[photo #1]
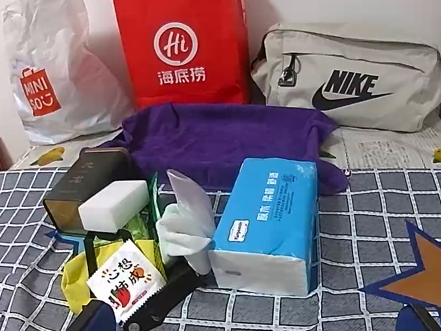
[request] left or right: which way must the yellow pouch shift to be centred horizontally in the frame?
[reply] right
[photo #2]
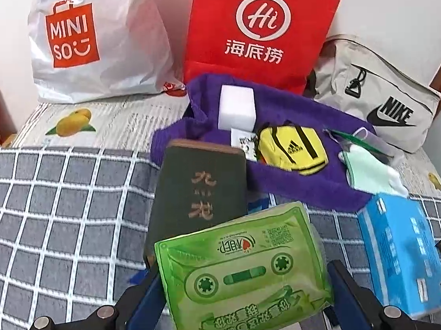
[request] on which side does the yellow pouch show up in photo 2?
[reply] right
